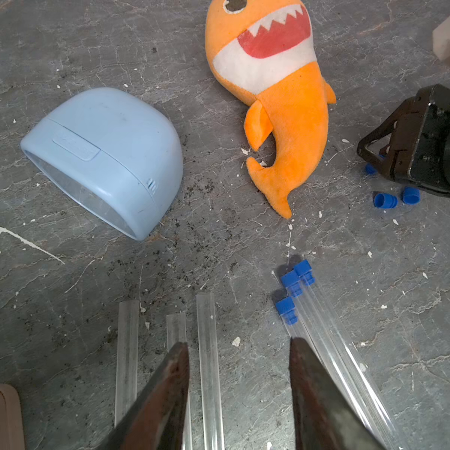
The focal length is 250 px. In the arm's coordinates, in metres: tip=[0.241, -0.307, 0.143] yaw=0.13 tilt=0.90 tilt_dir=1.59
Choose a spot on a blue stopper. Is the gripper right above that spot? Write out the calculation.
Blue stopper: at (386, 200)
Where the gripper would land: (218, 346)
Offset right in the picture ~ 0.172 m
Offset up in the picture ~ 0.130 m
Picture right, in the arm's axes = (cos(yaw), sin(yaw)) = (cos(0.13), sin(0.13)) = (0.992, 0.130)
Picture up, in the arm's axes = (-sin(yaw), cos(yaw)) = (-0.130, 0.992)
Move = offset right * picture right + offset up * picture up = 0.172 * (0.992, 0.130) + 0.130 * (-0.130, 0.992) = (0.154, 0.151) m
Goal = tip + move = (0.241, -0.307) + (0.154, 0.151) = (0.395, -0.156) m
Distance to move = sqrt(0.154**2 + 0.151**2) = 0.216 m
Lined up (within 0.02 m)? 0.216 >= 0.02, so no
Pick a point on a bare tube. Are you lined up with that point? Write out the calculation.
Bare tube: at (176, 319)
Where the gripper would land: (218, 346)
Offset right in the picture ~ -0.038 m
Offset up in the picture ~ 0.019 m
Picture right, in the arm's axes = (cos(yaw), sin(yaw)) = (cos(0.13), sin(0.13)) = (0.992, 0.130)
Picture up, in the arm's axes = (-sin(yaw), cos(yaw)) = (-0.130, 0.992)
Move = offset right * picture right + offset up * picture up = -0.038 * (0.992, 0.130) + 0.019 * (-0.130, 0.992) = (-0.040, 0.014) m
Goal = tip + move = (0.241, -0.307) + (-0.040, 0.014) = (0.201, -0.293) m
Distance to move = sqrt((-0.040)**2 + 0.014**2) = 0.042 m
Lined up (within 0.02 m)? 0.042 >= 0.02, so no
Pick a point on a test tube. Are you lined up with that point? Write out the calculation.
Test tube: at (206, 299)
Where the gripper would land: (218, 346)
Offset right in the picture ~ -0.013 m
Offset up in the picture ~ 0.035 m
Picture right, in the arm's axes = (cos(yaw), sin(yaw)) = (cos(0.13), sin(0.13)) = (0.992, 0.130)
Picture up, in the arm's axes = (-sin(yaw), cos(yaw)) = (-0.130, 0.992)
Move = offset right * picture right + offset up * picture up = -0.013 * (0.992, 0.130) + 0.035 * (-0.130, 0.992) = (-0.017, 0.033) m
Goal = tip + move = (0.241, -0.307) + (-0.017, 0.033) = (0.224, -0.274) m
Distance to move = sqrt((-0.017)**2 + 0.033**2) = 0.037 m
Lined up (within 0.02 m)? 0.037 >= 0.02, so no
